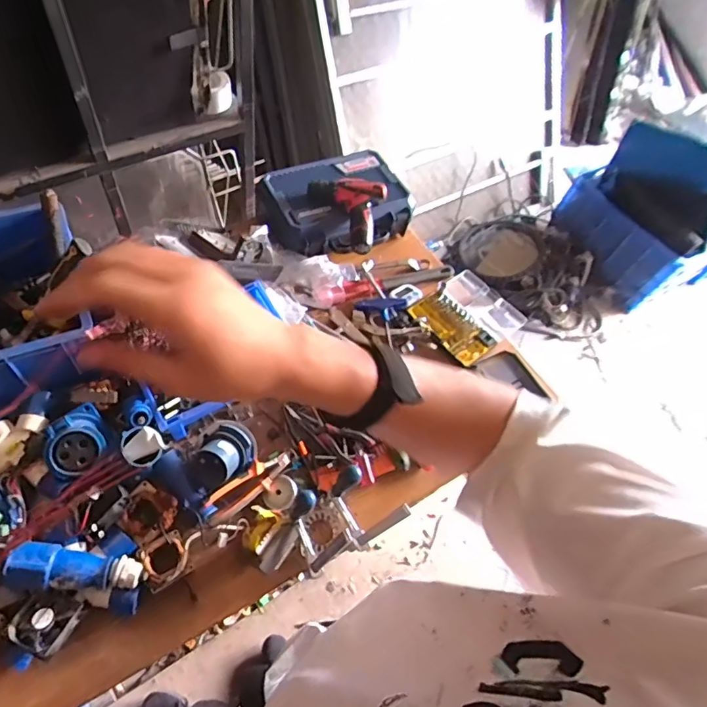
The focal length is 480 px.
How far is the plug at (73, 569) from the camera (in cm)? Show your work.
Endpoints: (2, 568), (143, 568)
Actual size ≈ 22.2 cm
Apparent size = 143 - 2 = 141 px
Distance = focal length × actual size / apparent size = 480 × 22.2 / 141 = 75.6 cm
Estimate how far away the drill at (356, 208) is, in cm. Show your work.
Endpoints: (307, 195), (387, 195)
Actual size ≈ 19.0 cm
Apparent size = 387 - 307 = 80 px
Distance = focal length × actual size / apparent size = 480 × 19.0 / 80 = 114.0 cm
